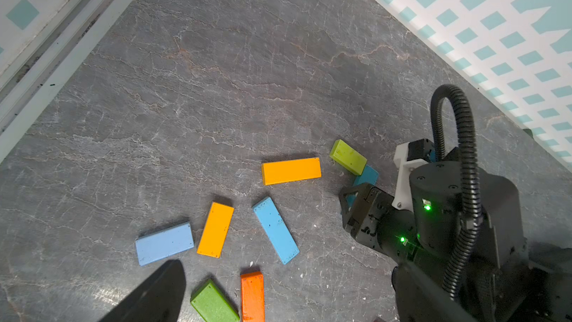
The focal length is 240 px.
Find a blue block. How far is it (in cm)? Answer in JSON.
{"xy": [265, 209], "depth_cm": 32.9}
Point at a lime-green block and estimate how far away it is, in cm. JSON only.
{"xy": [342, 153], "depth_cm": 38.5}
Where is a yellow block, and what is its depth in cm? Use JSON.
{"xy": [286, 171], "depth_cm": 34.8}
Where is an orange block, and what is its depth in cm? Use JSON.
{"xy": [251, 280], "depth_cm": 31.1}
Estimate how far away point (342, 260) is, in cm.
37.4
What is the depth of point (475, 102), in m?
0.545
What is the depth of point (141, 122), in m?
0.303
